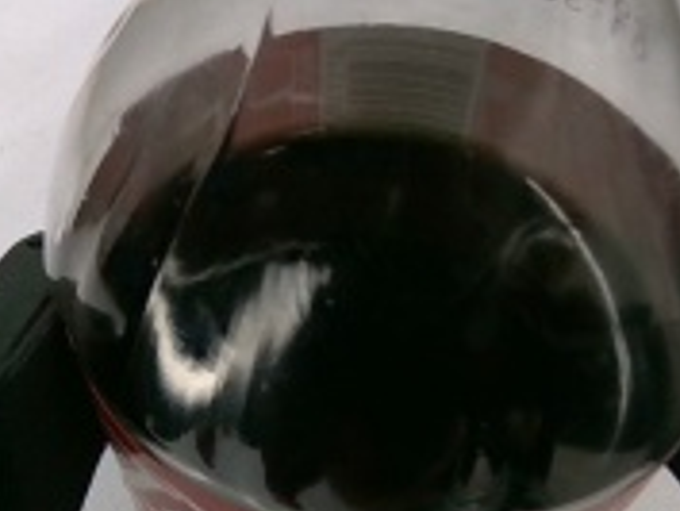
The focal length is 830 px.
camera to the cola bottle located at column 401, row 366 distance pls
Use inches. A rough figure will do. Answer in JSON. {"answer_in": 3}
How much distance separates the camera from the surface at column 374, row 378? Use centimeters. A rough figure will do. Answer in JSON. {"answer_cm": 7}
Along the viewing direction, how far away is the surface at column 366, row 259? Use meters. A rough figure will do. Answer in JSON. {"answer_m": 0.07}
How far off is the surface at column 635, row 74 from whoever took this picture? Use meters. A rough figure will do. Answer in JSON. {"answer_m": 0.07}
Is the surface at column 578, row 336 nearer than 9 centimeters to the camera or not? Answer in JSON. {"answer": true}
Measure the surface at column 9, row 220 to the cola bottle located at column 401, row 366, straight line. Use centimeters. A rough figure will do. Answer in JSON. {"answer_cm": 20}
